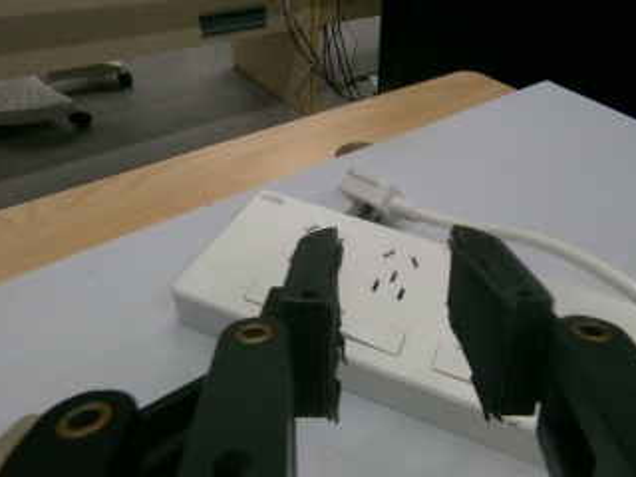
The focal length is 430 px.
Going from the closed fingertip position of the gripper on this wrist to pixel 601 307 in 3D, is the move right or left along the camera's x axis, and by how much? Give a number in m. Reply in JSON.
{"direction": "right", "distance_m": 0.119}

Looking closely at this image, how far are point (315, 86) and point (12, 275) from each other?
1.464m

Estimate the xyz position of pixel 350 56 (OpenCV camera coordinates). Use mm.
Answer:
(131, -715, 1687)

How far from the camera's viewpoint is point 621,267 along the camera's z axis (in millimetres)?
253

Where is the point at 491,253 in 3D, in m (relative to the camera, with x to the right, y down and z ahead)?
(0.036, 0.003, 0.087)

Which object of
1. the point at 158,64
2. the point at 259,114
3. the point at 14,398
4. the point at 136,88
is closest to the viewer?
the point at 14,398

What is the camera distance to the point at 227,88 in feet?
6.000

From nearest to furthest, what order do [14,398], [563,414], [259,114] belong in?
[563,414] < [14,398] < [259,114]

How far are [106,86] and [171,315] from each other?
6.179 ft

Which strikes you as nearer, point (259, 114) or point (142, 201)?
point (142, 201)

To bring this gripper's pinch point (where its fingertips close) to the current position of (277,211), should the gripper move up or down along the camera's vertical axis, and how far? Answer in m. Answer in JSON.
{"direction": "up", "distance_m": 0.023}

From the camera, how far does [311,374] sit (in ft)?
0.257

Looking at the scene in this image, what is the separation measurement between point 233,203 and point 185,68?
6.270ft

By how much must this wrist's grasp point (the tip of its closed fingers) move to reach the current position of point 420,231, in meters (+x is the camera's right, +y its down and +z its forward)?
(0.048, -0.012, 0.163)

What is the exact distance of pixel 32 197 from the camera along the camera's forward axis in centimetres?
128.5

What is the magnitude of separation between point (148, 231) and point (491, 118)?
0.312m

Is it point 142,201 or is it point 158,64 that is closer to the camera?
point 142,201

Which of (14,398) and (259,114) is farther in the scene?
(259,114)

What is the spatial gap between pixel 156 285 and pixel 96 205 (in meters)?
0.116

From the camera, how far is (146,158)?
1.440 metres

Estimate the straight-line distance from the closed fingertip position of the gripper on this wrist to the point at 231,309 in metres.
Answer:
0.102

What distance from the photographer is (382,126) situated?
0.414 meters

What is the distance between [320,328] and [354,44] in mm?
1758

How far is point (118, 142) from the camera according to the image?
1.507m

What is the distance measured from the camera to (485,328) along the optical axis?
8.0 centimetres

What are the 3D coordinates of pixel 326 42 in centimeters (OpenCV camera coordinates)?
(3.4, -70.2, 154.5)

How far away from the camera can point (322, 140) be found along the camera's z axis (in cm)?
39.3
